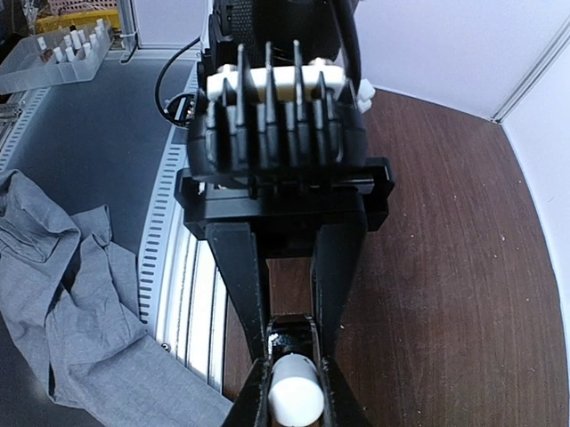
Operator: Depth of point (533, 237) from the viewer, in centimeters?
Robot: 53.2 centimeters
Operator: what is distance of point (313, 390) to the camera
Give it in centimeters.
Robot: 6.9 centimeters
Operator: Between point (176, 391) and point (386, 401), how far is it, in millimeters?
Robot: 275 millimeters
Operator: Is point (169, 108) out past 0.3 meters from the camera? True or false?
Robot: true
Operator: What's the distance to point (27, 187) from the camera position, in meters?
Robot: 0.337 meters
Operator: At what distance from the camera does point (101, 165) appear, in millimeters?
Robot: 430 millimeters
